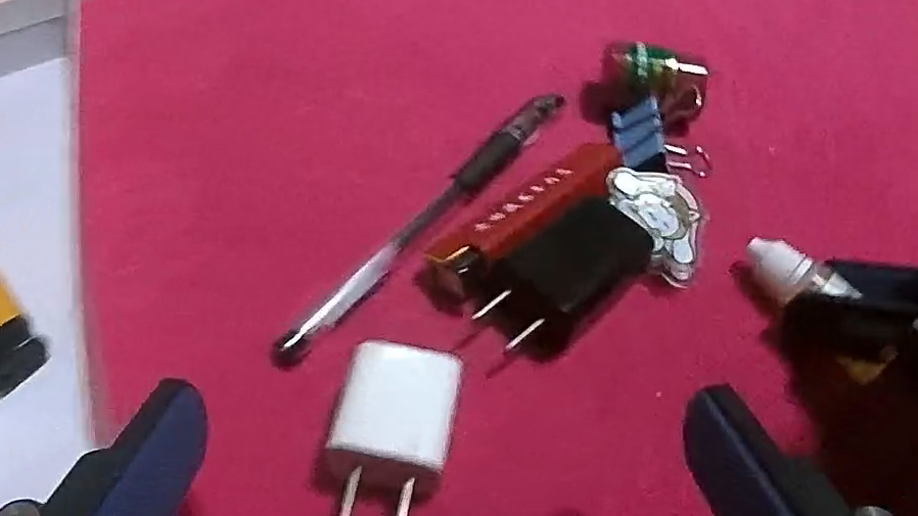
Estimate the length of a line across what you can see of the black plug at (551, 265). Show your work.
Real span: about 2.6 cm
Edge pixels: (528, 240), (594, 310)
Span in pixels = sqrt((594 - 528)^2 + (310 - 240)^2) = 96 px
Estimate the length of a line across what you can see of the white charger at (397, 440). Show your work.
Real span: about 2.6 cm
Edge pixels: (331, 427), (446, 450)
Span in pixels = sqrt((446 - 331)^2 + (450 - 427)^2) = 117 px
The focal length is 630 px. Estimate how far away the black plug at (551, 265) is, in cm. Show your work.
Depth = focal length * real span / span in pixels = 630 * 2.6 / 96 = 17.1 cm
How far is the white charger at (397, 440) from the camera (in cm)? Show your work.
Depth = focal length * real span / span in pixels = 630 * 2.6 / 117 = 14.0 cm
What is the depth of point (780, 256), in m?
0.180
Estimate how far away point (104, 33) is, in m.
0.282
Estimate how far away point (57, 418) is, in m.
0.149
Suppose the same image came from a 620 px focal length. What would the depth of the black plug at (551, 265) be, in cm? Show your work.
Depth = focal length * real span / span in pixels = 620 * 2.6 / 96 = 16.8 cm
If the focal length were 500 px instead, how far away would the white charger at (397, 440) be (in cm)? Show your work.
Depth = focal length * real span / span in pixels = 500 * 2.6 / 117 = 11.1 cm
